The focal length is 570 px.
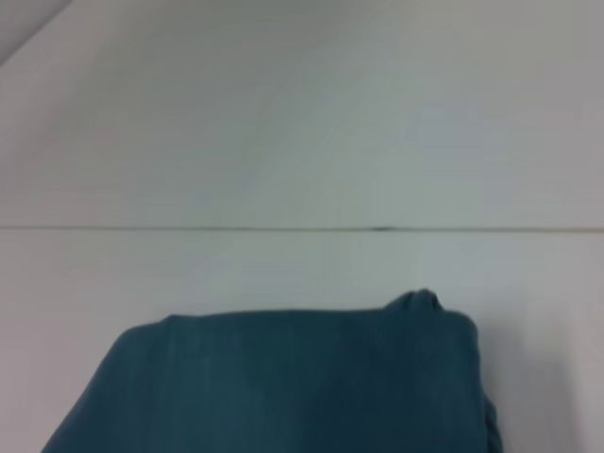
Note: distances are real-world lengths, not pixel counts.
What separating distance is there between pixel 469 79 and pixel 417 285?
20.5 cm

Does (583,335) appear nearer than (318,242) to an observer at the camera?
Yes

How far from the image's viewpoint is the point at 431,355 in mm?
245

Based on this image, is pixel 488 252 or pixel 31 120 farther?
pixel 31 120

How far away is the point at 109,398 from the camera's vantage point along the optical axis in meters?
0.306

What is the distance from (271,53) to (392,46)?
138mm

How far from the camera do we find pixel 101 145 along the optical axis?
0.585 m

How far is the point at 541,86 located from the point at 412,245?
16.7 cm

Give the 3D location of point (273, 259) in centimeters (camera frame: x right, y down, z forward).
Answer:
(-2.3, 2.0, 38.4)

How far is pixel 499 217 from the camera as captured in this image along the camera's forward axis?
34.4 centimetres

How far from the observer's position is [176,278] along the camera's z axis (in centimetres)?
40.3

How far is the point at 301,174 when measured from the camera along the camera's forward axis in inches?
17.31

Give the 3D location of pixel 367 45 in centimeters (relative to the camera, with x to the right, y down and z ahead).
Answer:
(5.7, -17.4, 54.5)

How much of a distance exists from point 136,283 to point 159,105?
0.852 feet

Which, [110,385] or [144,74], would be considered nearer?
[110,385]

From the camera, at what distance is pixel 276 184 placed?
442 millimetres

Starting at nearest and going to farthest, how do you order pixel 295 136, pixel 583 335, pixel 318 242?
pixel 583 335 < pixel 318 242 < pixel 295 136

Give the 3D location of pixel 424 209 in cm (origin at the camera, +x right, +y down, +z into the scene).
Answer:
(7.6, -1.3, 37.0)

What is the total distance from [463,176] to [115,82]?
1.556 ft

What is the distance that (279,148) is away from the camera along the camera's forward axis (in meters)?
0.475

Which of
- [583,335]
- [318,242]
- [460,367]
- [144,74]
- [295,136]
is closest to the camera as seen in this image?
[460,367]

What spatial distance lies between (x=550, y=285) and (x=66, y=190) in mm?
434

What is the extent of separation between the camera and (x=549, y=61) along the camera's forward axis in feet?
1.423
